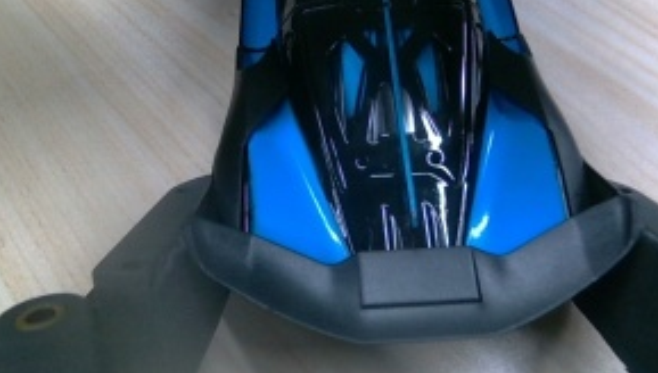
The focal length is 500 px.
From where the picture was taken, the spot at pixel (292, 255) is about 6.4 centimetres away.
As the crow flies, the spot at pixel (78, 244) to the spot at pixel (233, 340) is 4.2 centimetres.
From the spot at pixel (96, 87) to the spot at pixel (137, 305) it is 9.0 centimetres.
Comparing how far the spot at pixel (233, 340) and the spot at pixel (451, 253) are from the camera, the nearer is the spot at pixel (451, 253).
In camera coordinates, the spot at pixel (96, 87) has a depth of 13.3 centimetres.
